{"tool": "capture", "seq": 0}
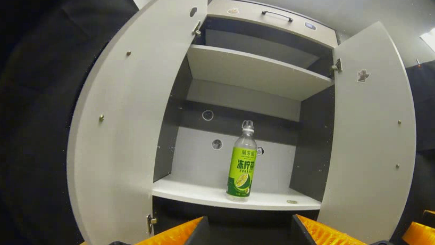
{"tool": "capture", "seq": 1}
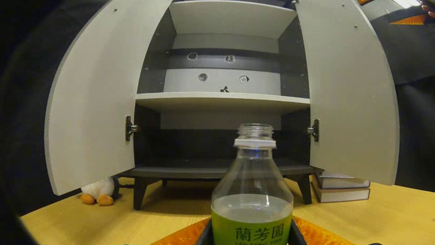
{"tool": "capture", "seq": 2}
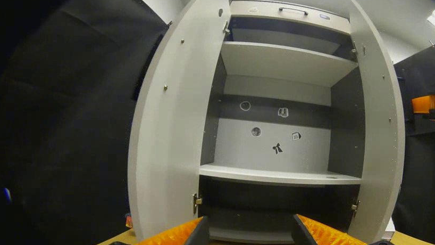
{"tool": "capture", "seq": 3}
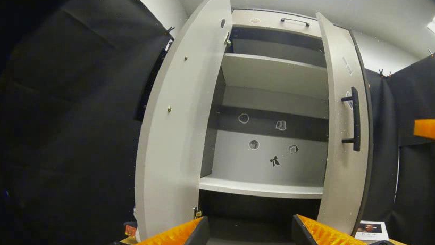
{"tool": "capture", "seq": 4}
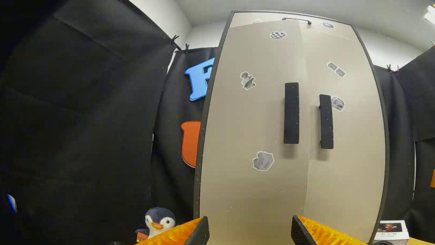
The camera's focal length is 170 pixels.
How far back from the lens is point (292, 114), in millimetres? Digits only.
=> 329
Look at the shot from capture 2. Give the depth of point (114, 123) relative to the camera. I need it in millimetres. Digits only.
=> 755
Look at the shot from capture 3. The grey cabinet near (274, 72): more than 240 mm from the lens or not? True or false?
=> true
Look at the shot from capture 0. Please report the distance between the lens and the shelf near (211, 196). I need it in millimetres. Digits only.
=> 375
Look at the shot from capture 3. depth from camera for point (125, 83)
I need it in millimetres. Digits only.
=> 815
